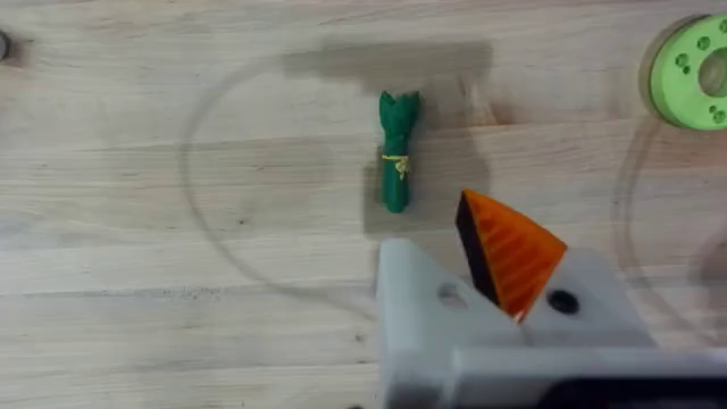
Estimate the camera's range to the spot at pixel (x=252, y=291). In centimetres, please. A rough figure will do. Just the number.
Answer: 39
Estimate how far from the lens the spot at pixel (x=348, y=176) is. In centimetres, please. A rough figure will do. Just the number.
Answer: 38
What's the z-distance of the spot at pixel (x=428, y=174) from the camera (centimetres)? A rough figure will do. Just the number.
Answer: 38
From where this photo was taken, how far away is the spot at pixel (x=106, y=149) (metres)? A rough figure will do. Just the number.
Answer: 0.38
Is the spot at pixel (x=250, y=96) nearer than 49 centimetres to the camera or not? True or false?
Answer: true
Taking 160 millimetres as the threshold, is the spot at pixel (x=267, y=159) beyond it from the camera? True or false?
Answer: true
